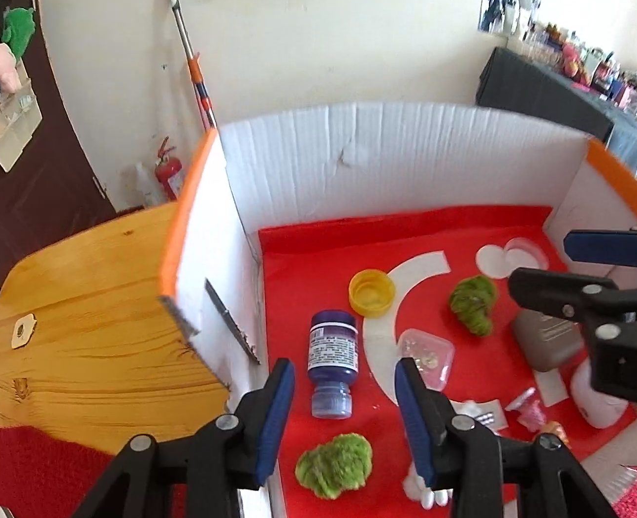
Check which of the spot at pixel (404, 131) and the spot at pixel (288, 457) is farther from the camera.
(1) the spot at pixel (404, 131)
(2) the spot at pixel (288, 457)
1
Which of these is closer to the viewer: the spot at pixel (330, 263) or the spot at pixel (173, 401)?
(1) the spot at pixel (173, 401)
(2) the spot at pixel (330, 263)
1
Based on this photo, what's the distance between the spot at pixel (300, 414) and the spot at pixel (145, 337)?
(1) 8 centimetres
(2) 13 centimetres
2
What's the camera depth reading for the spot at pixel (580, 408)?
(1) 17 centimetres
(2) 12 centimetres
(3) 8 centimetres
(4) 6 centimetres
2
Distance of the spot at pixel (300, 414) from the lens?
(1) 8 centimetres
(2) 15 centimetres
2
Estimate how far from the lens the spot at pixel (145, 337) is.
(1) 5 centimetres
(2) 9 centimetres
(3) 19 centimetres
3
